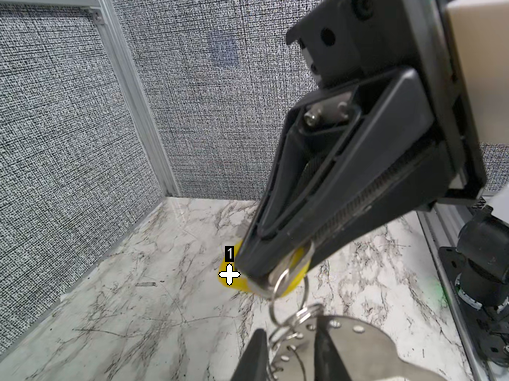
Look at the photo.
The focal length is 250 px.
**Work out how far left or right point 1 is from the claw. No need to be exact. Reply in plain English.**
The sideways correction needed to align the end effector with point 1 is 2 cm left.

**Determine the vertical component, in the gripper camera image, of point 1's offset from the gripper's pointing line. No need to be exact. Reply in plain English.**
To line the gripper up with point 1 in its own frame, it must move 2 cm up.

